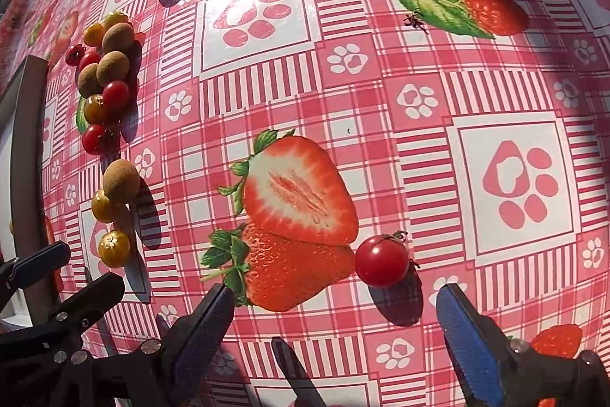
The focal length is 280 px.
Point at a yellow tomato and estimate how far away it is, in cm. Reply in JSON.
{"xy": [113, 247], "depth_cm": 12.4}
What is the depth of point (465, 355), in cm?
8.0
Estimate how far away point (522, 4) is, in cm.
11.1
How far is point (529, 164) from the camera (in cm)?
11.6
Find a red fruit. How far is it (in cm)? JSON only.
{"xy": [383, 259], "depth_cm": 10.6}
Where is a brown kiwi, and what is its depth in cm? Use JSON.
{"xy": [113, 65], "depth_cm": 12.2}
